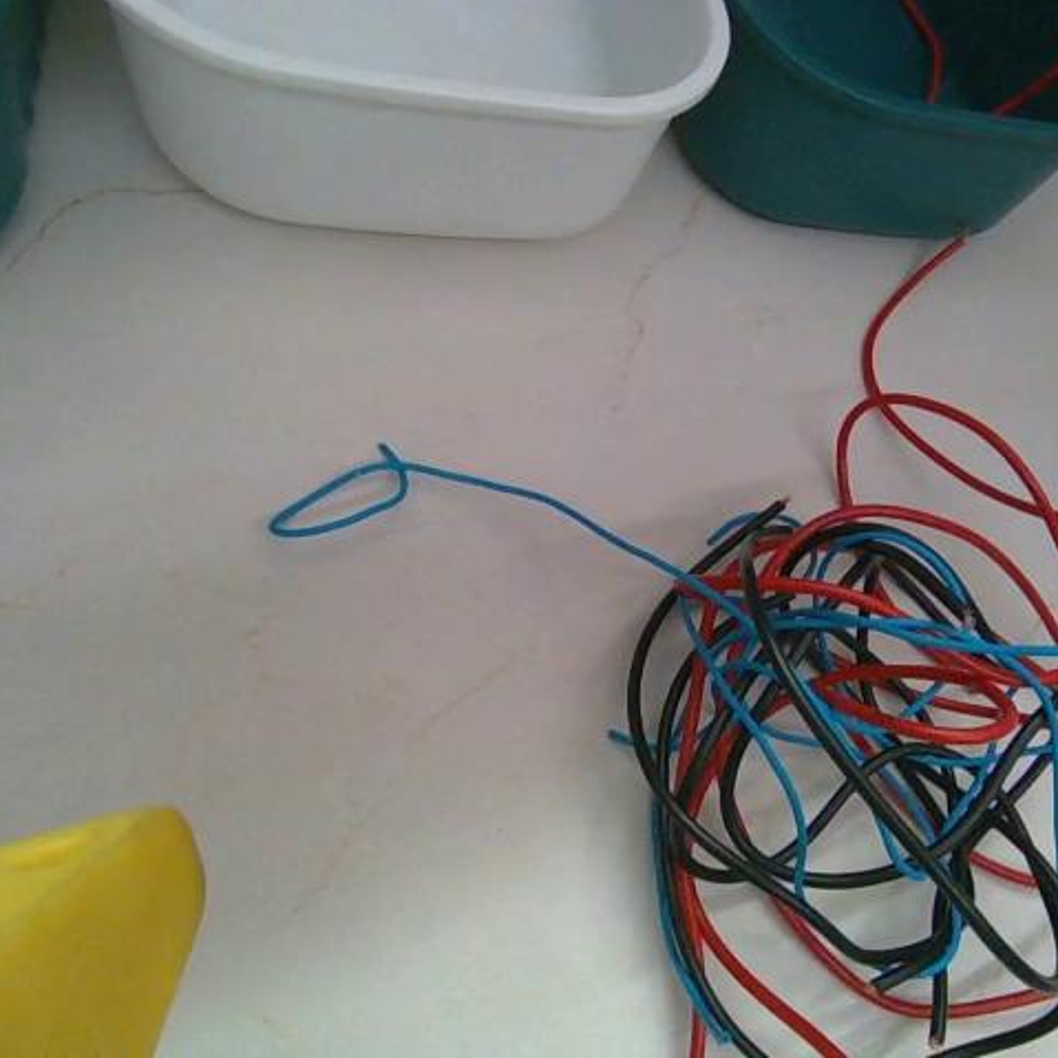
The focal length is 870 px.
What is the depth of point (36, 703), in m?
0.178
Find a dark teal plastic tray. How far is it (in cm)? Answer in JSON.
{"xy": [820, 131], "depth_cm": 26.1}
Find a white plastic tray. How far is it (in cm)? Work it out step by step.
Pixel: (451, 118)
Edge pixels: (146, 118), (670, 118)
Apparent size = 670 - 146 = 524 px
Physical size: about 13.2 cm
Distance = focal length * physical size / apparent size = 870 * 13.2 / 524 = 21.9 cm
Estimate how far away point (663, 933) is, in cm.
19.8
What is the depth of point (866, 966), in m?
0.200
